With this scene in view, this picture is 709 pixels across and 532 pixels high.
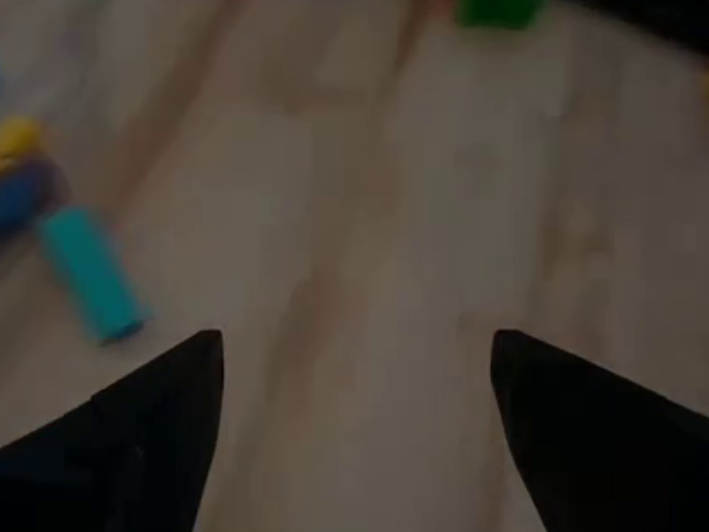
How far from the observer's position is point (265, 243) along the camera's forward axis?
327 mm

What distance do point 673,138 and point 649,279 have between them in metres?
0.153

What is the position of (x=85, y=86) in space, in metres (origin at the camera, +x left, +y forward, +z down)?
(0.174, 0.346, -0.116)

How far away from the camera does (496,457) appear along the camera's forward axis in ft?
0.992

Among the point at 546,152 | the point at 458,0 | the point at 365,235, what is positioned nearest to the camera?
the point at 365,235

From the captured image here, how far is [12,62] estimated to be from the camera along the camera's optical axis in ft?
1.116

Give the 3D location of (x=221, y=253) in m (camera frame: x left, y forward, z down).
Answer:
(0.077, 0.316, -0.007)

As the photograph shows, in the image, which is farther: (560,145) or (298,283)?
(560,145)

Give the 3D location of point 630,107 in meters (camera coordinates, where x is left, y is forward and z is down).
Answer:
(-0.229, 0.478, -0.132)

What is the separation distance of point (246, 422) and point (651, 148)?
383 millimetres

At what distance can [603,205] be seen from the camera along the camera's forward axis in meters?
0.415

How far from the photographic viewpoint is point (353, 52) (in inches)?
16.72

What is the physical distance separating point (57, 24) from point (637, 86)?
46.5cm

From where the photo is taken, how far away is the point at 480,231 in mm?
373

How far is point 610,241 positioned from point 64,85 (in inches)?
14.95

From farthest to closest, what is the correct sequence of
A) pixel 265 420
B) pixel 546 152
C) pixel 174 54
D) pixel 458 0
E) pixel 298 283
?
pixel 458 0 → pixel 546 152 → pixel 174 54 → pixel 298 283 → pixel 265 420

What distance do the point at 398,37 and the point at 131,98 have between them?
0.710ft

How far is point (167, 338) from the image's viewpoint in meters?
0.285

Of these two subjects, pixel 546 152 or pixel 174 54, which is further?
pixel 546 152

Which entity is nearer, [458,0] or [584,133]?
[584,133]

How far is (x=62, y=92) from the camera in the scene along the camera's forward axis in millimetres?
340

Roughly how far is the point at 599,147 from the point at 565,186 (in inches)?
2.35

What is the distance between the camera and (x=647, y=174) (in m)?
0.443
